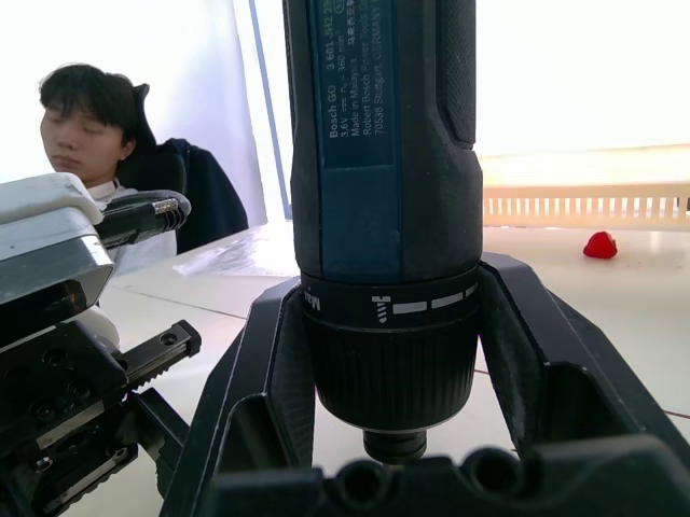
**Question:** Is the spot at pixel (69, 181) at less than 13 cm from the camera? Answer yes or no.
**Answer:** yes

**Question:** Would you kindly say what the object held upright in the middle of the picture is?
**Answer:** A Bosch cordless screwdriver.

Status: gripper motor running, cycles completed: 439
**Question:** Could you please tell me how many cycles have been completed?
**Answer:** 439 cycles.

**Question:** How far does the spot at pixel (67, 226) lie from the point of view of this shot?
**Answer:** 8.9 cm

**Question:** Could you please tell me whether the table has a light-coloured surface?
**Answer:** Yes, it does.

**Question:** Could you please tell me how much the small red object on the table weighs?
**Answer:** Sorry, the photo can't show that.

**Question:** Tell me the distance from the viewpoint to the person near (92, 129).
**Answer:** 88.2 cm

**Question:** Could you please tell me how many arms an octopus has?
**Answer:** An octopus has eight arms.

